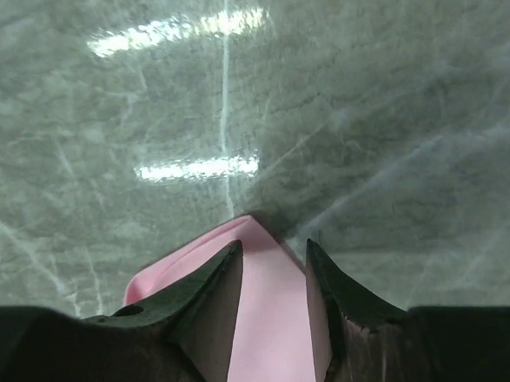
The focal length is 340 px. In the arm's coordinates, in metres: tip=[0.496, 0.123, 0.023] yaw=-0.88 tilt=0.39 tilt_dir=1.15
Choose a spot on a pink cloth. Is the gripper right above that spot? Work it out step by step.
Pink cloth: at (271, 378)
Where the gripper would land: (275, 241)
Offset right in the picture ≈ -0.005 m
Offset up in the picture ≈ -0.107 m
Picture right, in the arm's axes = (cos(yaw), sin(yaw)) = (cos(-0.88), sin(-0.88)) = (0.637, -0.771)
Picture up, in the arm's axes = (-sin(yaw), cos(yaw)) = (0.771, 0.637)
Move = offset right × picture right + offset up × picture up = -0.005 × (0.637, -0.771) + (-0.107) × (0.771, 0.637) = (-0.086, -0.064) m
Target = tip + move = (0.496, 0.123) + (-0.086, -0.064) = (0.410, 0.059) m
Distance to move = √((-0.086)² + (-0.064)²) = 0.107 m
Lined up (within 0.02 m)? 0.107 ≥ 0.02, so no
